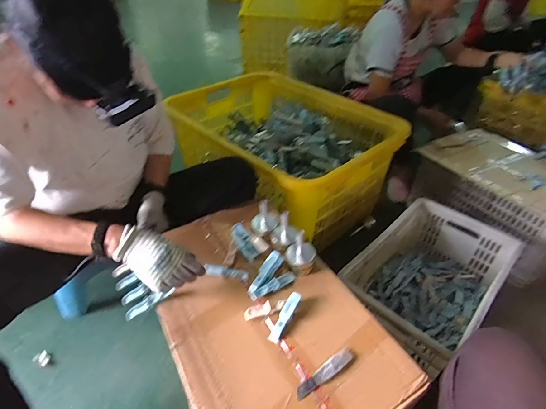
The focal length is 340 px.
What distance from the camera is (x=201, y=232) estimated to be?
83.4cm

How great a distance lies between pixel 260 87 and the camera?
1588mm

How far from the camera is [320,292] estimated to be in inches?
27.85

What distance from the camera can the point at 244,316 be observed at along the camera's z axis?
67.2cm

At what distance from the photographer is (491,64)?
1408 mm

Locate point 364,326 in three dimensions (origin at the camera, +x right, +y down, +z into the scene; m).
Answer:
(0.174, 0.233, 0.651)

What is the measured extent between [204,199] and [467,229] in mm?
789

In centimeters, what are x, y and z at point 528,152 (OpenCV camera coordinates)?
(90.6, -18.5, 120.9)

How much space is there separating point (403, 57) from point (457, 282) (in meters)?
0.98

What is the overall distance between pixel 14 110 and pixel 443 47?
1549mm

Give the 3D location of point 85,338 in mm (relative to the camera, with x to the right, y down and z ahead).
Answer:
(-552, 396, 1005)

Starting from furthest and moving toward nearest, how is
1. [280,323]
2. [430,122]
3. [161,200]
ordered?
1. [430,122]
2. [161,200]
3. [280,323]

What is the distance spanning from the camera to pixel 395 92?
1466 millimetres

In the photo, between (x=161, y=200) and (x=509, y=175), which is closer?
(x=161, y=200)

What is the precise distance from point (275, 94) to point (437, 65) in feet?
2.45

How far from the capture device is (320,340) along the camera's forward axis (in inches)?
25.18

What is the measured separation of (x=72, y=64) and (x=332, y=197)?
28.40 inches

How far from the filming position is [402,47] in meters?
1.46

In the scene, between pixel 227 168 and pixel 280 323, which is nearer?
pixel 280 323

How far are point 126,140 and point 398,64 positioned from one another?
1230 mm

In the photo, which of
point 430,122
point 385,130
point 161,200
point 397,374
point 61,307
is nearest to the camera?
point 397,374

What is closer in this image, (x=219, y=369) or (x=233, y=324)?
(x=219, y=369)

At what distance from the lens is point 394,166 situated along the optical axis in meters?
1.41
